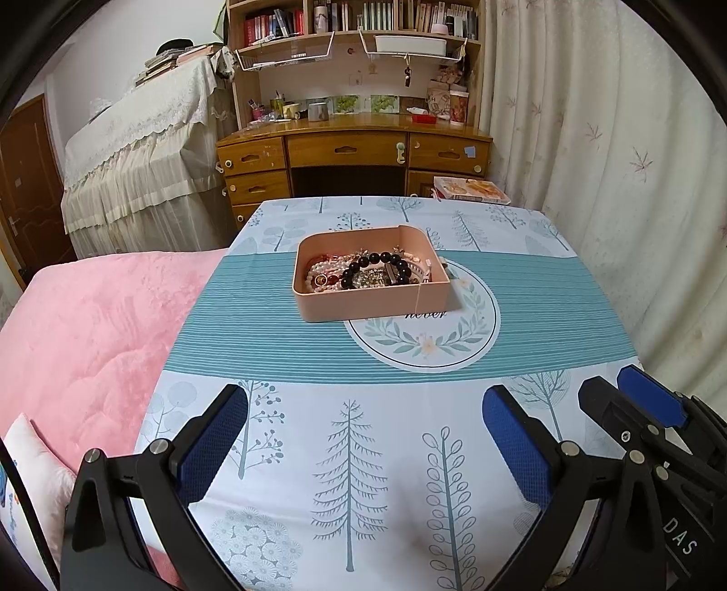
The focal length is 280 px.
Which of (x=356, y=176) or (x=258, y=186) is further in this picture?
(x=356, y=176)

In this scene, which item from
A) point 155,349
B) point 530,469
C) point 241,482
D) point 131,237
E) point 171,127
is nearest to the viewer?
point 530,469

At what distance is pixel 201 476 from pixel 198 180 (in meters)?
1.390

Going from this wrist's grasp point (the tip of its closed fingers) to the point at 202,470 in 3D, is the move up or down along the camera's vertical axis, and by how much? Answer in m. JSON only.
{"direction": "down", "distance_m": 0.017}

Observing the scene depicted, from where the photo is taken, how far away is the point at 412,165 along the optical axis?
3.354ft

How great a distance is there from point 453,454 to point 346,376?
0.433ft

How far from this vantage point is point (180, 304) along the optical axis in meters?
0.540

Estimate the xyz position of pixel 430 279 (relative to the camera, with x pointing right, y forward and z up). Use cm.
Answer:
(9.2, 36.5, 3.9)

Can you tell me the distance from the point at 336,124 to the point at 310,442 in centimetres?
115.9

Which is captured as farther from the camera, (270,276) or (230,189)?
(230,189)

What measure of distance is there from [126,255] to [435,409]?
105.0cm

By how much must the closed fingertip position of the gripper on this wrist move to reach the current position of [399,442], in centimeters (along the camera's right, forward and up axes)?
(3.4, 10.1, -8.7)

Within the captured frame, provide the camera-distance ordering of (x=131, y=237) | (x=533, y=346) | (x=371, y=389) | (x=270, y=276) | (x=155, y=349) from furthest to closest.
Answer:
(x=131, y=237), (x=155, y=349), (x=270, y=276), (x=533, y=346), (x=371, y=389)

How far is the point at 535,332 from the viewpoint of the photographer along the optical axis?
309 mm

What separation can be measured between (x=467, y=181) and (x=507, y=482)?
0.992 metres

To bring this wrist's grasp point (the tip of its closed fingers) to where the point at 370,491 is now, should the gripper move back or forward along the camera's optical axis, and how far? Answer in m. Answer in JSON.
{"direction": "forward", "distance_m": 0.070}

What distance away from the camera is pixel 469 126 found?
1.027m

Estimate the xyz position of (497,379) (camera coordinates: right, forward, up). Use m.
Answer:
(0.146, 0.269, -0.077)

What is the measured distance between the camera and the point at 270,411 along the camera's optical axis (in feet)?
0.835

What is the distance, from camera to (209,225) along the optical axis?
3.973 feet

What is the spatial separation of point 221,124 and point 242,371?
137.7 centimetres

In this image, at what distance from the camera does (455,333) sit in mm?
314

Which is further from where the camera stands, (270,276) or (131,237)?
(131,237)

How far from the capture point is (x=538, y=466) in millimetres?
61

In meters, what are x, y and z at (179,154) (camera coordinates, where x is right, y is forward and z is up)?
(-0.810, 0.907, 0.685)

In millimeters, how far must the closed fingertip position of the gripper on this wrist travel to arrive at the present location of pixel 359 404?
141

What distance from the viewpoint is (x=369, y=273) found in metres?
0.373
